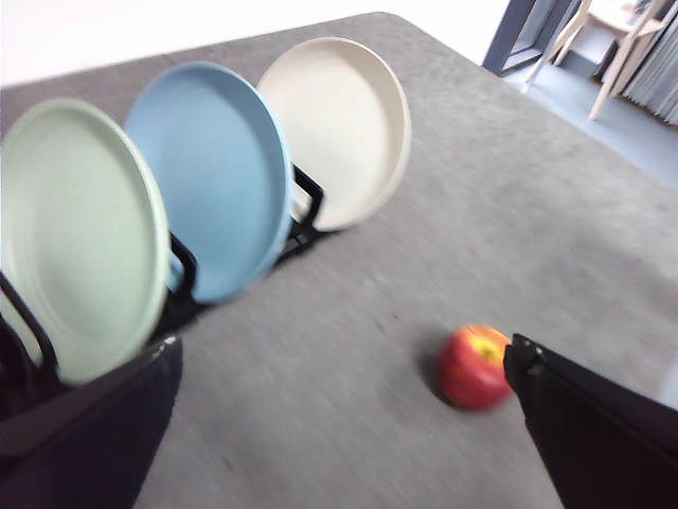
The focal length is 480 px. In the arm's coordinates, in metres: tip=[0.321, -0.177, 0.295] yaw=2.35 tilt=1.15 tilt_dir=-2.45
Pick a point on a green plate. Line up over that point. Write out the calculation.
Green plate: pixel (78, 239)
Where the gripper would land: below the picture
Gap right in the picture: about -0.180 m
Gap up in the picture: about 0.207 m
Picture right, in the arm's axes = (cos(yaw), sin(yaw)) = (cos(2.35), sin(2.35)) = (-0.703, 0.711)
Picture up, in the arm's axes = (-sin(yaw), cos(yaw)) = (-0.711, -0.703)
Move = gap right * picture right + gap up * picture up = -0.180 * (-0.703, 0.711) + 0.207 * (-0.711, -0.703) = (-0.021, -0.274) m
New position = tip + move = (0.321, -0.177) + (-0.021, -0.274) = (0.300, -0.451) m
Length of the move = sqrt((-0.021)^2 + (-0.274)^2) = 0.275 m
Already lined up (within 0.02 m)? 0.275 >= 0.02, so no
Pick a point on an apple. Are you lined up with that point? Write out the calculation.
Apple: pixel (474, 365)
Where the gripper would land: below the picture
Gap right in the picture: about 0.156 m
Gap up in the picture: about 0.152 m
Picture right, in the arm's axes = (cos(yaw), sin(yaw)) = (cos(2.35), sin(2.35)) = (-0.703, 0.711)
Picture up, in the arm's axes = (-sin(yaw), cos(yaw)) = (-0.711, -0.703)
Move = gap right * picture right + gap up * picture up = 0.156 * (-0.703, 0.711) + 0.152 * (-0.711, -0.703) = (-0.218, 0.004) m
New position = tip + move = (0.321, -0.177) + (-0.218, 0.004) = (0.103, -0.173) m
Length of the move = sqrt((-0.218)^2 + 0.004^2) = 0.218 m
Lined up (within 0.02 m)? 0.218 >= 0.02, so no
